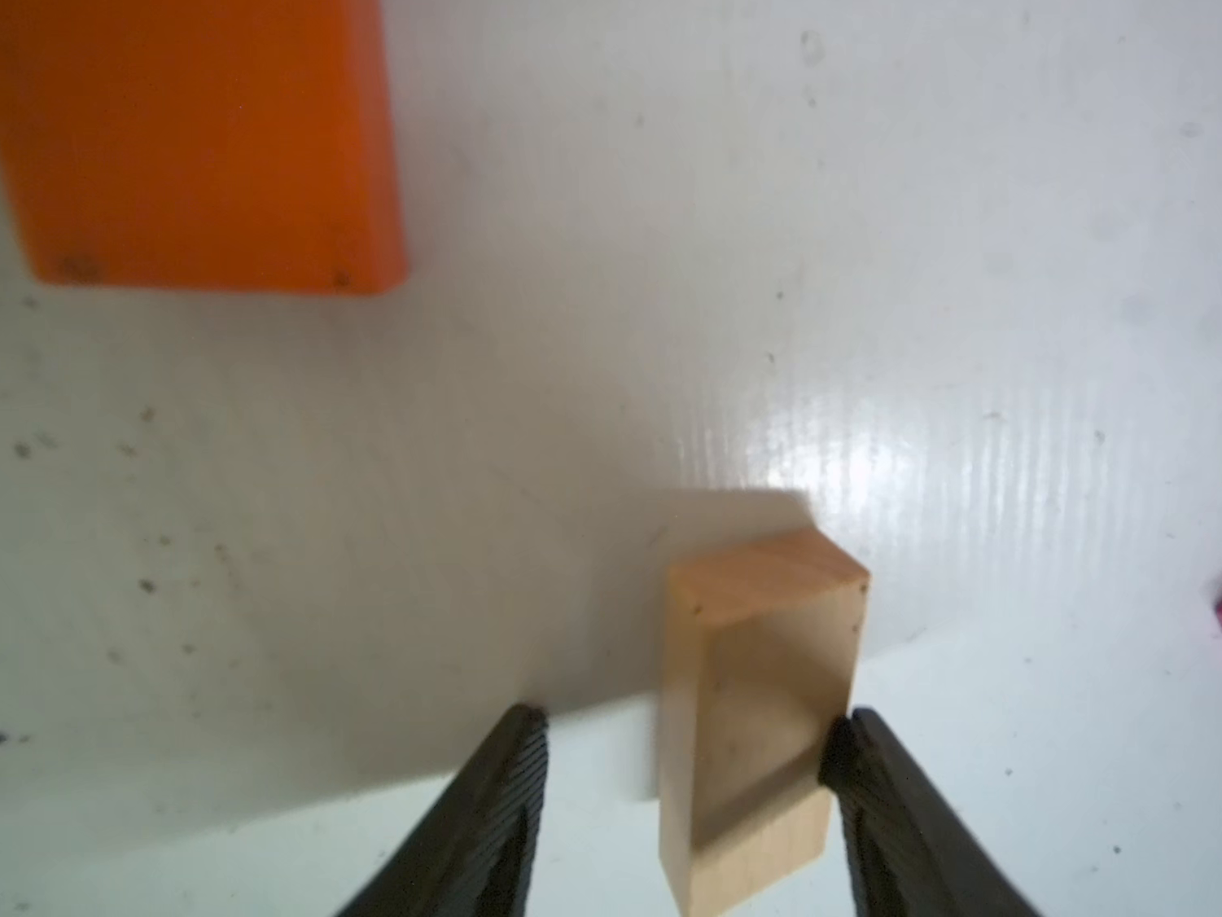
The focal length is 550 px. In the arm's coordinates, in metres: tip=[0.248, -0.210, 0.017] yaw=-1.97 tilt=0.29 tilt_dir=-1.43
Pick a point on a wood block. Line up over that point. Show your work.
Wood block: at (760, 700)
Going straight down, the gripper lands at: (693, 733)
Gap right in the picture ≈ 0.008 m
Gap up in the picture ≈ 0.015 m
Picture right, in the arm's axes = (cos(yaw), sin(yaw)) = (cos(-1.97), sin(-1.97)) = (-0.389, -0.921)
Picture up, in the arm's axes = (-sin(yaw), cos(yaw)) = (0.921, -0.389)
Move = gap right × picture right + gap up × picture up = 0.008 × (-0.389, -0.921) + 0.015 × (0.921, -0.389) = (0.011, -0.013) m
Target = tip + move = (0.248, -0.210) + (0.011, -0.013) = (0.259, -0.223) m
Distance to move = √(0.011² + (-0.013)²) = 0.017 m
Lined up already (within 0.02 m)? 0.017 < 0.02, so yes
